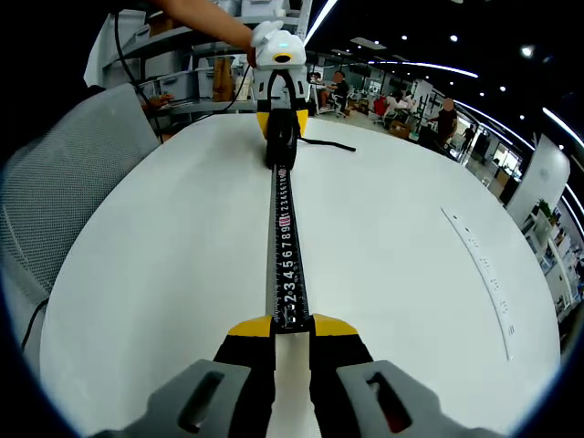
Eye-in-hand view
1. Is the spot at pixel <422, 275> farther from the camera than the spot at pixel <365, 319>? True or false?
True.
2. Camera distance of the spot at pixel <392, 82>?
About 422.0 cm.
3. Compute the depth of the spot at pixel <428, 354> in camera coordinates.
It's roughly 10.9 cm from the lens.
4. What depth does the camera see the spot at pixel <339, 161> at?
Estimated at 33.2 cm.
